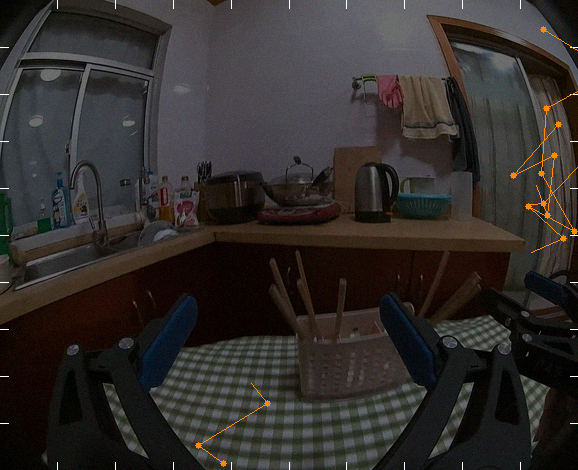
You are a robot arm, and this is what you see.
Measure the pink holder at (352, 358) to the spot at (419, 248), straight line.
about 42.9 cm
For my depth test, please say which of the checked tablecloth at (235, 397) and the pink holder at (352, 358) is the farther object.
the checked tablecloth
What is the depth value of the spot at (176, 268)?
about 68.5 cm
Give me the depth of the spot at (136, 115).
about 110.1 cm
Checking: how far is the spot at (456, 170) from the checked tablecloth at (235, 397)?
about 120.5 cm
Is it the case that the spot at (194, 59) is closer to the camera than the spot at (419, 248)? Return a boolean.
false
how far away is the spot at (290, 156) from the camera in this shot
about 126.0 cm
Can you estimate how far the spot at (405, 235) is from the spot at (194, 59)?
about 187.0 cm
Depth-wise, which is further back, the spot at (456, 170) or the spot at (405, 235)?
the spot at (456, 170)
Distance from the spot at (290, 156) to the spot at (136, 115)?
about 112.4 cm
